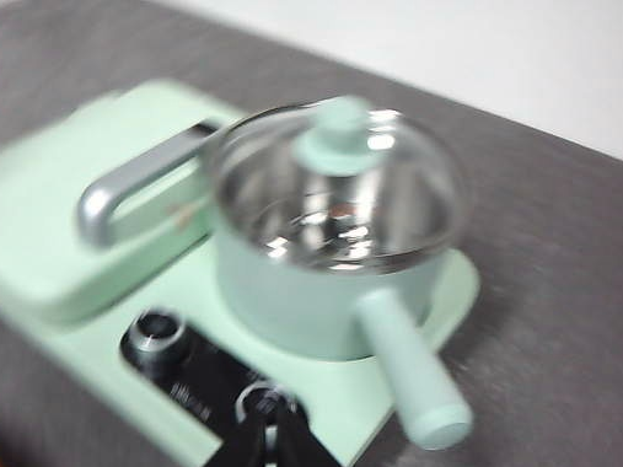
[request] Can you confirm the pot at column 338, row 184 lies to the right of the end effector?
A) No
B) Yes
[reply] B)
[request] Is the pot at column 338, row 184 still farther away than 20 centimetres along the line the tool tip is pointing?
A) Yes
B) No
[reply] A)
